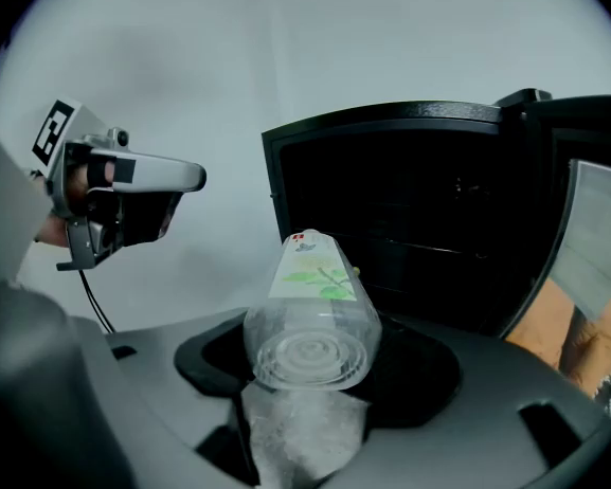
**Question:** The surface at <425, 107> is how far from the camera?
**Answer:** 4.4 inches.

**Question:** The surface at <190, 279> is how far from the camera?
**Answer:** 18.9 inches.

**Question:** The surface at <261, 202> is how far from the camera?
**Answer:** 26.3 inches.

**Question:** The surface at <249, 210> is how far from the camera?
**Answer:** 24.8 inches.

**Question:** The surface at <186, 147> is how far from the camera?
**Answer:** 15.2 inches.

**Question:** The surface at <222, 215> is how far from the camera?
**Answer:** 21.4 inches.

